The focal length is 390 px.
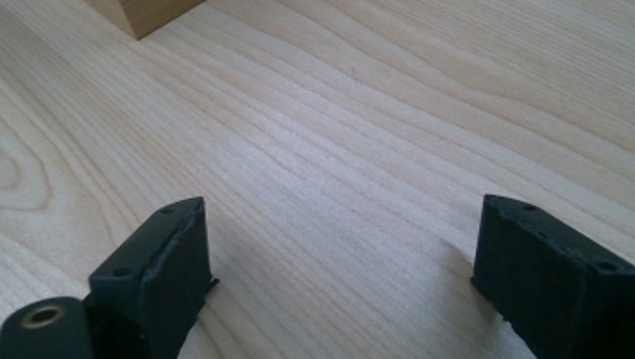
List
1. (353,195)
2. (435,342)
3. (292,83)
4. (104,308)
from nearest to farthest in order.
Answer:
(104,308) → (435,342) → (353,195) → (292,83)

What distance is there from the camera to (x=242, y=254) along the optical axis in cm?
10.5

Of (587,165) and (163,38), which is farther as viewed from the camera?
(163,38)

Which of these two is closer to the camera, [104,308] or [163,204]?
[104,308]

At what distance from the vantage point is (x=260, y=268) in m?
0.10

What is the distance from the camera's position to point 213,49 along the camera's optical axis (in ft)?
0.48

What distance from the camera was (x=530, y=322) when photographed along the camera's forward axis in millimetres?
73

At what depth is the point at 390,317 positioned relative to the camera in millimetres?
97

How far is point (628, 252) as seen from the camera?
4.24 inches

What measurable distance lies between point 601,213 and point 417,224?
55 mm

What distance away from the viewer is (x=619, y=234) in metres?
0.11

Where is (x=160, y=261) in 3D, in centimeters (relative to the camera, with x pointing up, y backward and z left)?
(-1.4, -6.5, 2.7)

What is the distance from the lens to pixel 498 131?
0.13 meters

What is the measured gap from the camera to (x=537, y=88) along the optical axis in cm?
14.0

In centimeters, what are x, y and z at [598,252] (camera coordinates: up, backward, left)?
(-1.2, -6.5, -4.7)

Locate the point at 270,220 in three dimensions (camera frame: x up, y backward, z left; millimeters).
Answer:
(-12, -111, 13)

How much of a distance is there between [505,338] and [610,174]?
0.07 m

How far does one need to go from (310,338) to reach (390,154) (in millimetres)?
61

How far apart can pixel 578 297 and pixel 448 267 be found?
0.04 metres

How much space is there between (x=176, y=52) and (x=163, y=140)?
0.136 ft

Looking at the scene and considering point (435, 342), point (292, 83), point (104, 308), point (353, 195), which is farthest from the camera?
point (292, 83)

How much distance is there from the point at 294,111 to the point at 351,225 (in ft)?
0.15

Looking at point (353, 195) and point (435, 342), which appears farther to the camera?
point (353, 195)
